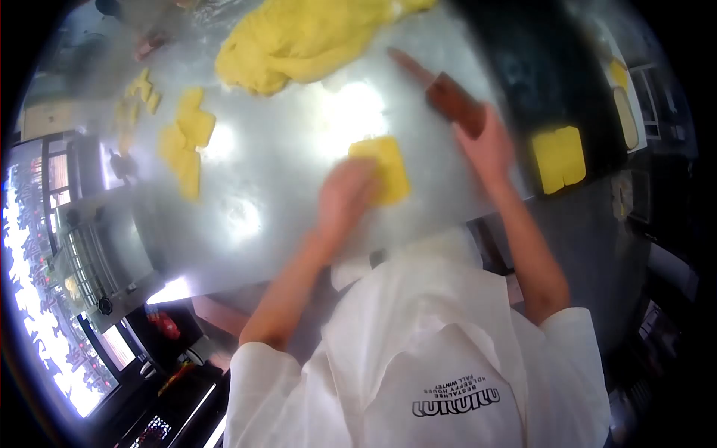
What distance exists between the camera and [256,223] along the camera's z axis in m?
0.534

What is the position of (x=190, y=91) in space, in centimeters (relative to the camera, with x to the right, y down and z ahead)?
(-46.7, -36.1, 45.4)

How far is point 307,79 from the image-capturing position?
1.336 ft

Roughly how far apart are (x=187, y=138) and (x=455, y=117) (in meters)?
0.660

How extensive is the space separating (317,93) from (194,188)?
1.388ft

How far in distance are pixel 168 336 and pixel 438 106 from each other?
3.374 m

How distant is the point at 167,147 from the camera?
0.489m

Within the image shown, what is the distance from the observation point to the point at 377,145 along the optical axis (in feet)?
1.392

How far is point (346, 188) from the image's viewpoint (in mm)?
338

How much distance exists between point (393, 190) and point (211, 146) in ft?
1.557

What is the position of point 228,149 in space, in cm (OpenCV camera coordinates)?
(-31.7, -17.2, 49.8)

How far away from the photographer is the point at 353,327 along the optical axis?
218mm

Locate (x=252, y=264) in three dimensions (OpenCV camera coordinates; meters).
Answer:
(-0.294, 0.132, 0.605)

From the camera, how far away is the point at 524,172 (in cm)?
38.8

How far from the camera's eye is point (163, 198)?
53.0 centimetres

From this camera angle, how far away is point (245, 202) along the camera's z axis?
517 mm
